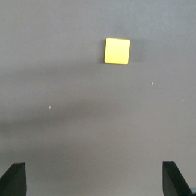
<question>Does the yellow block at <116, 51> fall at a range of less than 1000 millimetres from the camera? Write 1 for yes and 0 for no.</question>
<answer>1</answer>
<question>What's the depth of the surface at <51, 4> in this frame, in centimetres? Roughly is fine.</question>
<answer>50 centimetres</answer>
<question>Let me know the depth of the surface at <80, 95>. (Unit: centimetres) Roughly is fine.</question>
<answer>54 centimetres</answer>
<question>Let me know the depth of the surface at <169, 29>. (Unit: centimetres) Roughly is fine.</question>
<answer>49 centimetres</answer>
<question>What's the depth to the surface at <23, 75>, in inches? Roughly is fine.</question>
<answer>21 inches</answer>
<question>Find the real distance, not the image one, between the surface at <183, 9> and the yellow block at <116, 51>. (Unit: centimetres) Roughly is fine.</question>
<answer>17 centimetres</answer>
